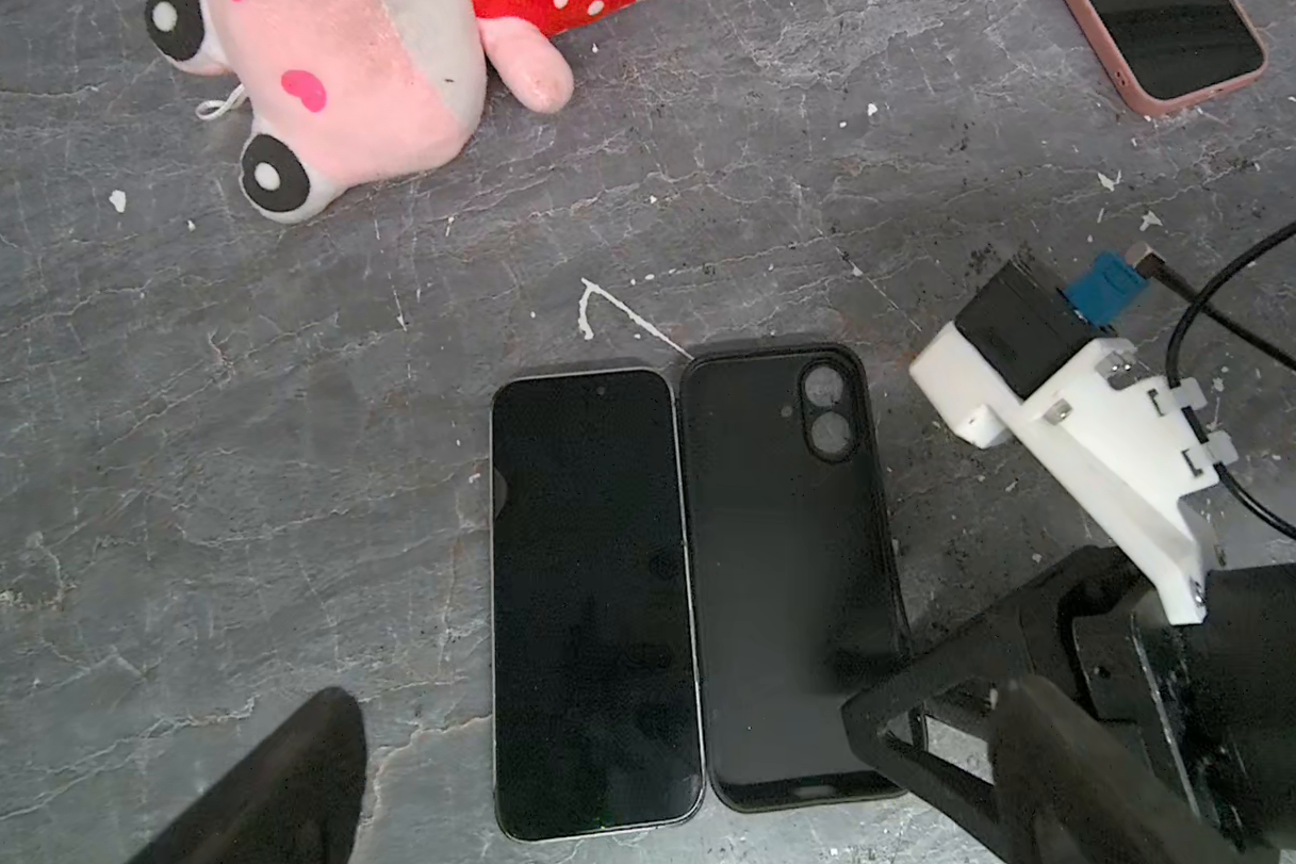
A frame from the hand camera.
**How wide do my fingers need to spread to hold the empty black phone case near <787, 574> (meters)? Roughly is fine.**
0.08 meters

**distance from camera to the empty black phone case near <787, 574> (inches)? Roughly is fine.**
11 inches

